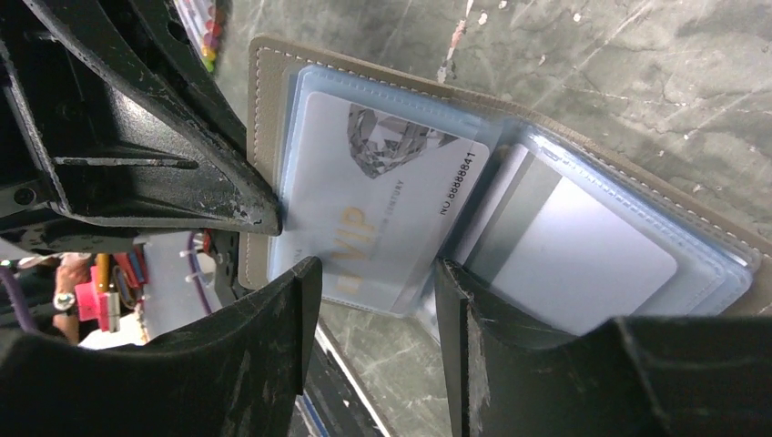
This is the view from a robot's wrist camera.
Query: If the gripper fingers can only open to 140 mm, is the white credit card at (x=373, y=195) too wide to fit between them?
Result: no
Query: Along the camera's axes, how far is it from the card holder at (x=279, y=58) to the white credit card at (x=373, y=195) in each of left/right, up/down and forward/back? Give it in mm.
Result: right 25 mm, down 37 mm, forward 20 mm
